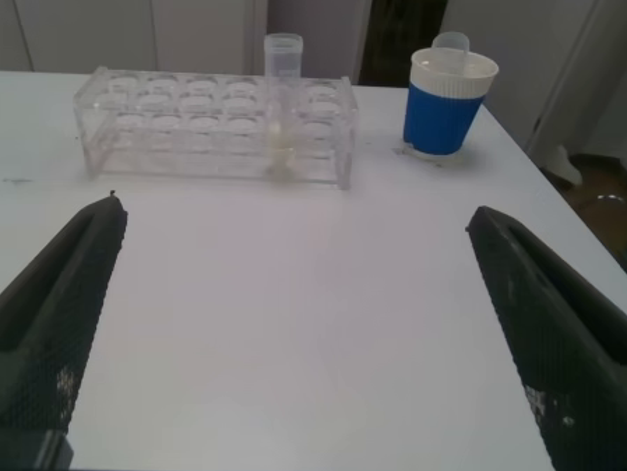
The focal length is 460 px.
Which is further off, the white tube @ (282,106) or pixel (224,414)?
white tube @ (282,106)

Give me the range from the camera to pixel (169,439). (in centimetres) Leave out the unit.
22.7

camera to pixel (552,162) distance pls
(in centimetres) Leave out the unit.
183.0

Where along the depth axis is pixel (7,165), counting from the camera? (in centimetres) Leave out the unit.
39.7

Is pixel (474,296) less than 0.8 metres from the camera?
yes

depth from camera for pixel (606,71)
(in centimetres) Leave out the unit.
168.6

